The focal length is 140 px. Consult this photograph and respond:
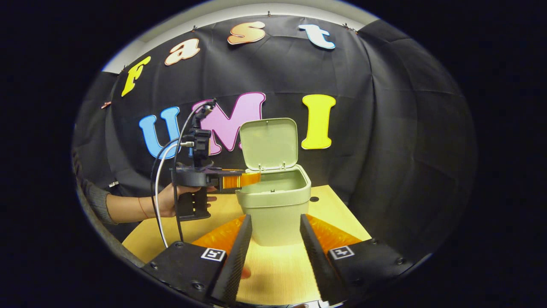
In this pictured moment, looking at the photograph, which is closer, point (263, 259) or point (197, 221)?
point (263, 259)

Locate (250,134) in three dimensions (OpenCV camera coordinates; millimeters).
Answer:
(-77, -92, 448)

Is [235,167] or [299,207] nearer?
[299,207]

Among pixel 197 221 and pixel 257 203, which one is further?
pixel 197 221

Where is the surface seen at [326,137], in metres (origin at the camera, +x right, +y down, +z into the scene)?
(0.259, -0.121, 0.632)

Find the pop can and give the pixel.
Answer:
(245, 273)

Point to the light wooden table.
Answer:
[277,274]

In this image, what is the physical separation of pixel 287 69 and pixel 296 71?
0.138 feet

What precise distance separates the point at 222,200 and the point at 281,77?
805 millimetres

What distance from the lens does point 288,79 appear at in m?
0.519

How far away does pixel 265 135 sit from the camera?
1.483 feet

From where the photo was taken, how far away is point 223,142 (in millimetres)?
620

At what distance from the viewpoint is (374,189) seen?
0.620 m

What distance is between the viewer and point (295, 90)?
0.540 metres

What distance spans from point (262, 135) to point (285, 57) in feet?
1.514

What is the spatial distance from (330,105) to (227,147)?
0.544 metres

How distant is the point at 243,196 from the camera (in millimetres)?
312

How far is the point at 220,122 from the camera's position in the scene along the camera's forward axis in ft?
1.900

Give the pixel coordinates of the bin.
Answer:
(274, 197)

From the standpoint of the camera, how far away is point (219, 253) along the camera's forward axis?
0.210 feet
